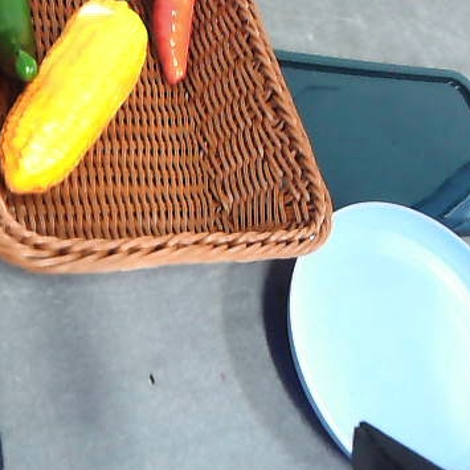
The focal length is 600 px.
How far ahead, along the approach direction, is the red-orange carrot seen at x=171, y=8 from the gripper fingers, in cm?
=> Approximately 31.8cm
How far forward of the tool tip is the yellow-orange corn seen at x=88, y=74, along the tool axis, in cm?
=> Approximately 22.5cm
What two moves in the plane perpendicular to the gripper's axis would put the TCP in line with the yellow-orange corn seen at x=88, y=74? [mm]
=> Left by 48mm; up by 70mm
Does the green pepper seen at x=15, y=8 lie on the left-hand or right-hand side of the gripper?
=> Left
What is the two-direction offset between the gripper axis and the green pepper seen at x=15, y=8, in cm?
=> Left by 9.3cm; up by 10.4cm
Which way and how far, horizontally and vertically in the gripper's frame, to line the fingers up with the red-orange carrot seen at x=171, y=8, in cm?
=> Left by 0.6cm; up by 10.9cm
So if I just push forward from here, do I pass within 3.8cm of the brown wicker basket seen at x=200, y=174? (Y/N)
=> Y
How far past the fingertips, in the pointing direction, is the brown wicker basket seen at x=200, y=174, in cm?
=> Approximately 28.3cm
